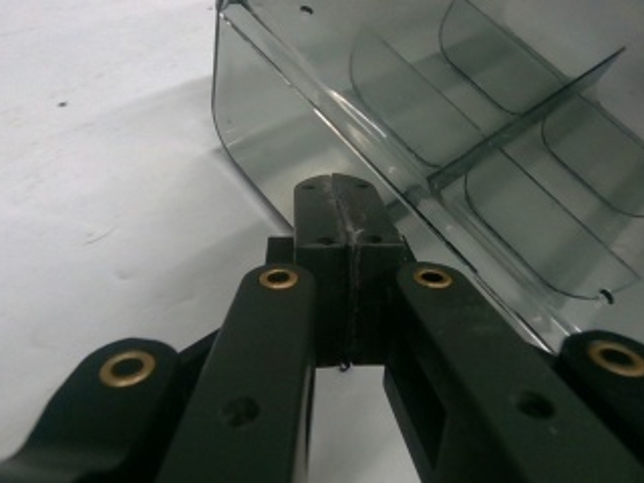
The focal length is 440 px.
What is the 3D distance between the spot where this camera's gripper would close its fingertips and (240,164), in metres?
0.063

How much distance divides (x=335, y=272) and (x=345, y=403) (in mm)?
59

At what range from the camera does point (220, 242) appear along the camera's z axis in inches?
5.50

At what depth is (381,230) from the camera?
0.290ft

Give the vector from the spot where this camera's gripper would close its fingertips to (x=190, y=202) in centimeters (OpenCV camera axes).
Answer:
(-4.5, -0.8, 3.6)

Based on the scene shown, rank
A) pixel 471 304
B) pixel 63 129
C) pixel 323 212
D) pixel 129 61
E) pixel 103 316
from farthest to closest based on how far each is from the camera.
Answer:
pixel 129 61, pixel 63 129, pixel 103 316, pixel 323 212, pixel 471 304

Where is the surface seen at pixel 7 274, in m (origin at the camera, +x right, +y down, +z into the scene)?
(-0.087, 0.009, 0.117)

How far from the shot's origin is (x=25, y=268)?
0.119 meters

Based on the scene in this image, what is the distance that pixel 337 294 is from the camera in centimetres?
8.4

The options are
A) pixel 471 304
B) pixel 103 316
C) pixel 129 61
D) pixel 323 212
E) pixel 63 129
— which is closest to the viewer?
pixel 471 304

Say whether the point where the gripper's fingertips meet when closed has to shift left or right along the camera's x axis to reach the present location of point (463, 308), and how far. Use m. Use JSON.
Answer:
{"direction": "right", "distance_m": 0.021}

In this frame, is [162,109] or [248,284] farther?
[162,109]

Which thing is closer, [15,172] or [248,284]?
[248,284]

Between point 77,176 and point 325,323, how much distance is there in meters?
0.103

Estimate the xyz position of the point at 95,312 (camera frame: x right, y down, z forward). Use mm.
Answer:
(-62, 20, 118)

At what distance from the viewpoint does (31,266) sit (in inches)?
4.70

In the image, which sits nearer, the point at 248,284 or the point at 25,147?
the point at 248,284

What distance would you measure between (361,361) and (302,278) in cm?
2.2

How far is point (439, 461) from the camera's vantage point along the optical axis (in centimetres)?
6.3

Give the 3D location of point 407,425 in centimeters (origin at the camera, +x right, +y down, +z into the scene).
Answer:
(1.5, 3.2, 7.5)

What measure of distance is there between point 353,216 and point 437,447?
47 mm

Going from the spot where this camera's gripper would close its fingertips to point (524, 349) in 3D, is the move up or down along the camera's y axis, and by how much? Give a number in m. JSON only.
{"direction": "down", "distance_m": 0.019}

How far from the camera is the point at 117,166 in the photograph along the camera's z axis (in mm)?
143

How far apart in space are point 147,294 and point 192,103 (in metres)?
0.080

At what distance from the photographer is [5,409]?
0.101 metres

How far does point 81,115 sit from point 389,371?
136mm

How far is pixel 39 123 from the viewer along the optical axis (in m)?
0.143
